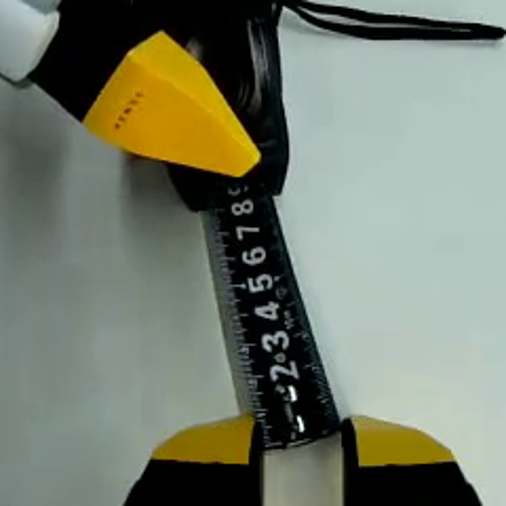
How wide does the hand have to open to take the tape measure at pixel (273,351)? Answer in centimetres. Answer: 2.5
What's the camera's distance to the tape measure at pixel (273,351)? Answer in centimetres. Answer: 12.5
